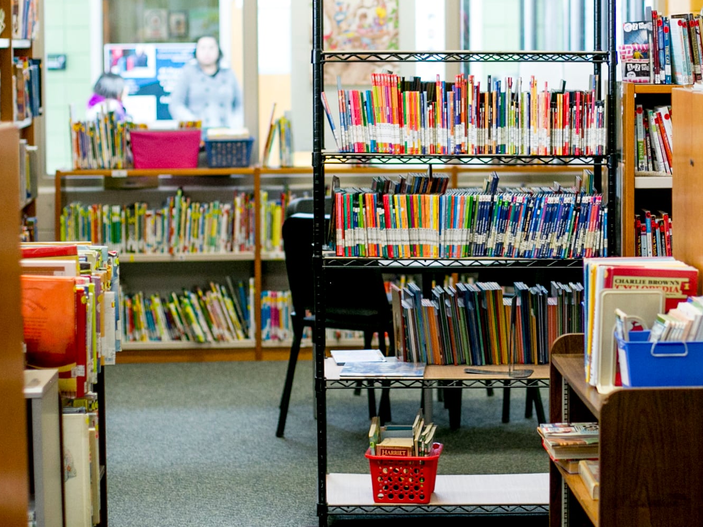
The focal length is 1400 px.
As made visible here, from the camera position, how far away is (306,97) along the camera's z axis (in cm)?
783

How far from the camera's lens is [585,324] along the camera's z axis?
3977 millimetres

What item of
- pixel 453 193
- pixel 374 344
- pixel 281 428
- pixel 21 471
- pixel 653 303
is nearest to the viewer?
pixel 21 471

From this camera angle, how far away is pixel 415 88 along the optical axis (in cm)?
459

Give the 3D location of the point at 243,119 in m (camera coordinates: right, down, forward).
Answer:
(-0.60, -0.80, 7.86)

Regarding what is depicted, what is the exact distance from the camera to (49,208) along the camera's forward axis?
771 cm

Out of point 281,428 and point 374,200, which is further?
point 281,428

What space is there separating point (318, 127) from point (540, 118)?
740mm

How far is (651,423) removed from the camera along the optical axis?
3.18 meters

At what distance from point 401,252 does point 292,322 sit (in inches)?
77.3

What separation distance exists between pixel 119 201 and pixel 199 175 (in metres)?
0.48

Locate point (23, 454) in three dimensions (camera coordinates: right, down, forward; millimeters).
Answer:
(-639, 371, 2843)

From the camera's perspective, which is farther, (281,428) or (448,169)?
(448,169)

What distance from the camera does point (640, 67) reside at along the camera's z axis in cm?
490

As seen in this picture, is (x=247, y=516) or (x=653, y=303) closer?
(x=653, y=303)

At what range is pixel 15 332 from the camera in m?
2.75

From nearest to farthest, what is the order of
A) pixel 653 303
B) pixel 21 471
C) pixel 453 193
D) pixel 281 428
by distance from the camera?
pixel 21 471 → pixel 653 303 → pixel 453 193 → pixel 281 428

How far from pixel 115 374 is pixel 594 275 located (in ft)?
13.8

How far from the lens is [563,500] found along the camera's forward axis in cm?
392

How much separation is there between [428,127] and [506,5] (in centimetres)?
339

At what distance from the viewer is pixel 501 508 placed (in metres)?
4.67

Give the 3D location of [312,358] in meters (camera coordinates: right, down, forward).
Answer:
(-0.20, 0.49, 7.42)

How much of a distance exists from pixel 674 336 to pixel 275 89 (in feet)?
16.2
